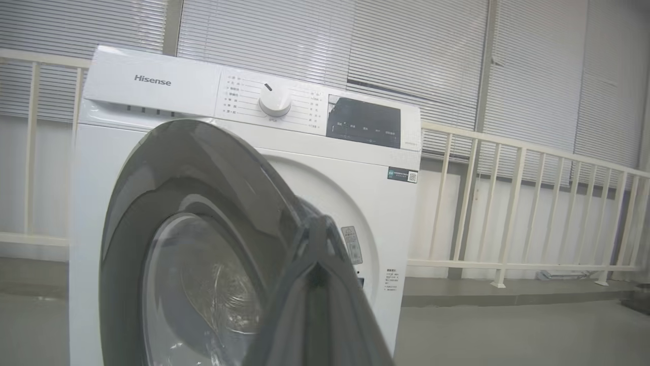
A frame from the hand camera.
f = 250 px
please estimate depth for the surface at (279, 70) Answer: 145.7 centimeters
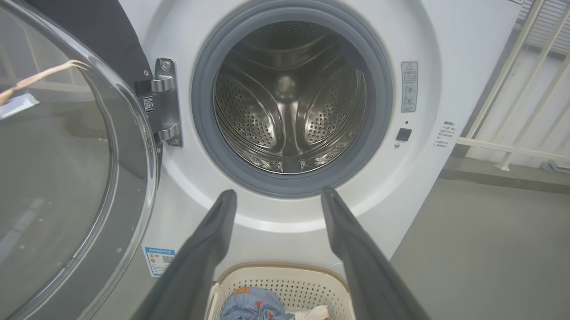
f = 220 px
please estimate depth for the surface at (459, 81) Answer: 33.4 centimeters
